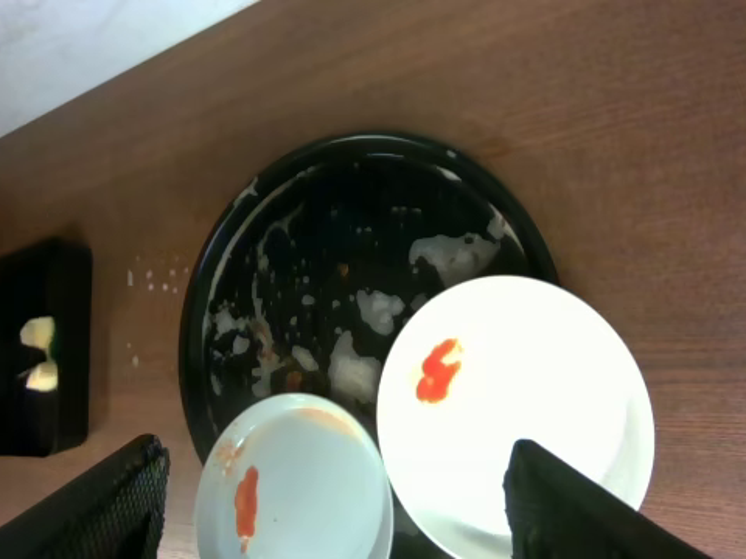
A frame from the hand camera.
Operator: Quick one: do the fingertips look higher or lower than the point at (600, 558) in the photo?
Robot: higher
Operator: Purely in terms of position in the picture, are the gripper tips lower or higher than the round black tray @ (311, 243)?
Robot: lower
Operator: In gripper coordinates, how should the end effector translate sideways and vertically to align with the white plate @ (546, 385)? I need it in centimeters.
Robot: right by 14.1 and down by 13.3
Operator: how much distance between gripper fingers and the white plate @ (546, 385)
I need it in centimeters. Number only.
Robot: 28.2
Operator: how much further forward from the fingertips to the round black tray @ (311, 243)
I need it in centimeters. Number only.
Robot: 36.7
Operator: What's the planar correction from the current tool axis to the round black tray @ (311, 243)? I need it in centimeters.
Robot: left by 2.2 and down by 9.3
